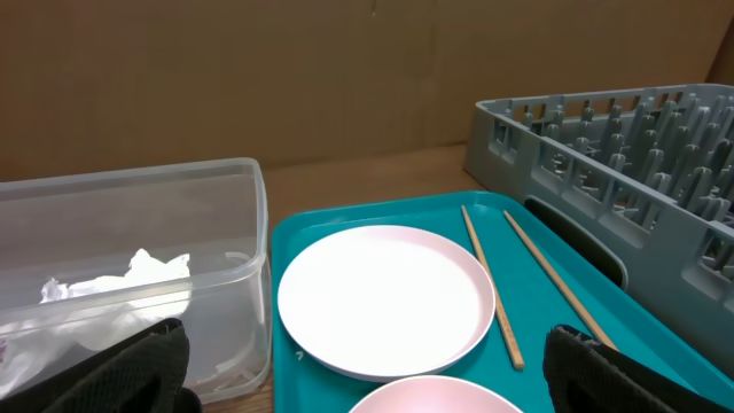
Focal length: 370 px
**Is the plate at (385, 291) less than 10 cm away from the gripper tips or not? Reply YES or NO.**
NO.

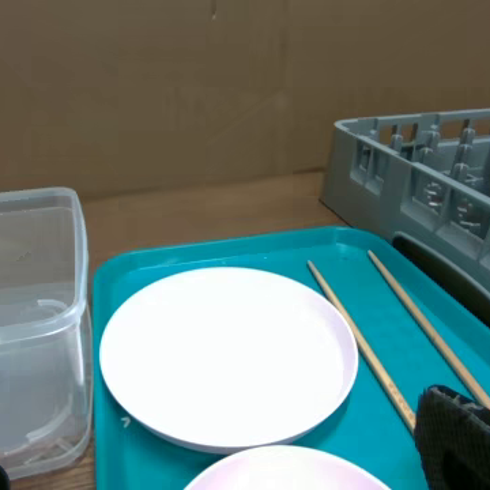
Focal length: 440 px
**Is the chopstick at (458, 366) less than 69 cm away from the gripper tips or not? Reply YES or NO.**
YES.

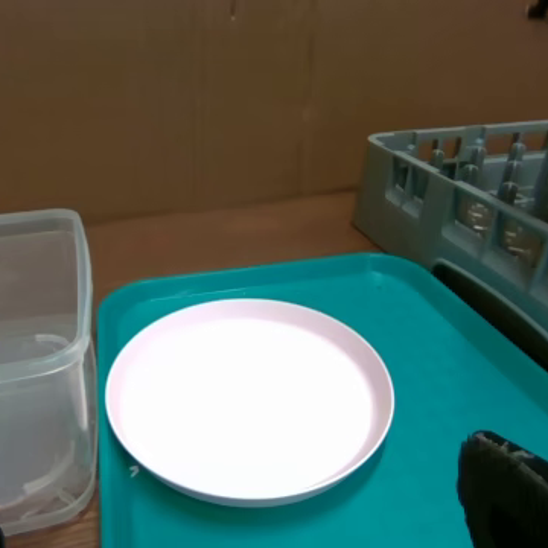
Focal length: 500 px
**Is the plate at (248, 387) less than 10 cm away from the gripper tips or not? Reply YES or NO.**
NO.

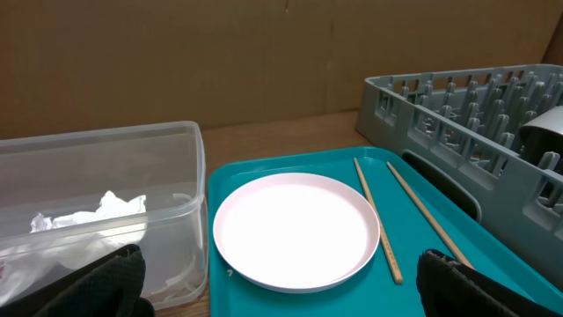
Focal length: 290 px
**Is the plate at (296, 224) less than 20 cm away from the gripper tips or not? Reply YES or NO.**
NO.

